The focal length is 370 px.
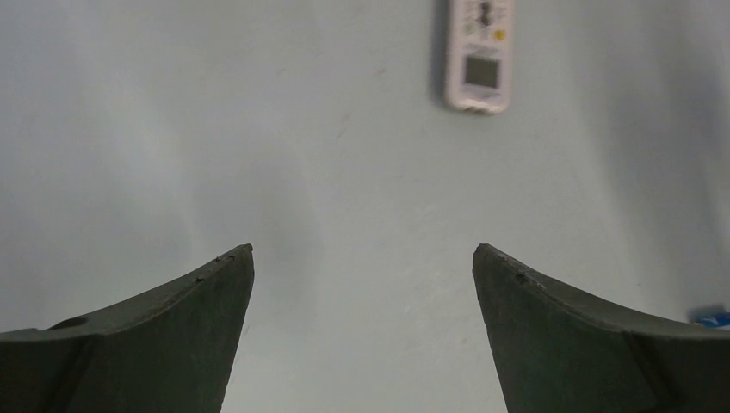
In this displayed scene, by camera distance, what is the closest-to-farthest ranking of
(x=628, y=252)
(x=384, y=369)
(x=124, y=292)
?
1. (x=124, y=292)
2. (x=384, y=369)
3. (x=628, y=252)

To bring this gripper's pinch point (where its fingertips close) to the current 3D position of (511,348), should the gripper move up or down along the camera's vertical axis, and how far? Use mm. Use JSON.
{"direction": "down", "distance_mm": 21}

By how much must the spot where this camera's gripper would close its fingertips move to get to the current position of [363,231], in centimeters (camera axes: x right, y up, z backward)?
(-0.1, 0.0, -12.7)

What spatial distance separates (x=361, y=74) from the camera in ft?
0.93

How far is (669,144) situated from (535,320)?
35.3 cm

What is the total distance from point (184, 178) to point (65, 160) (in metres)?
0.07

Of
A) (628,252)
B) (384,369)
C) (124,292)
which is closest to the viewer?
(124,292)

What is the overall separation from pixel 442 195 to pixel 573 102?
149 millimetres

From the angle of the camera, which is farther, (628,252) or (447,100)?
(628,252)

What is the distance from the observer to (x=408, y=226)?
284 millimetres

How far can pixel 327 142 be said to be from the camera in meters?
0.28

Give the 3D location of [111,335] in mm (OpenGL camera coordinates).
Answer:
(-47, -24, -67)

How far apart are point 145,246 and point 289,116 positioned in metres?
0.13

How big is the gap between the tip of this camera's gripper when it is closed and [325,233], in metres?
0.12

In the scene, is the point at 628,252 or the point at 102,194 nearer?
the point at 102,194

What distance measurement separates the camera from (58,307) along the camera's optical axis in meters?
0.23

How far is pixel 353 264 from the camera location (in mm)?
273

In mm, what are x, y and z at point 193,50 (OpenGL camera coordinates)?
(-123, 111, -259)

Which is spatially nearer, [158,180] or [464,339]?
[158,180]

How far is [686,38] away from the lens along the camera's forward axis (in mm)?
350

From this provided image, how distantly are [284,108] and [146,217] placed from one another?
12.0 centimetres

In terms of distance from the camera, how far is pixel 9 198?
23.2 cm

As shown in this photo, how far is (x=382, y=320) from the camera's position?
275 mm

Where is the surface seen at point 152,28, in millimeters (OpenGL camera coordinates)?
(-149, 124, -255)

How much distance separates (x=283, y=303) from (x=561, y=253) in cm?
22.9

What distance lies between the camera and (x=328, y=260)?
10.63 inches

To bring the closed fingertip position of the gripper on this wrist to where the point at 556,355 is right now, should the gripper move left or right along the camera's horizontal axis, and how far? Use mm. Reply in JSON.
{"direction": "right", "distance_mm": 44}
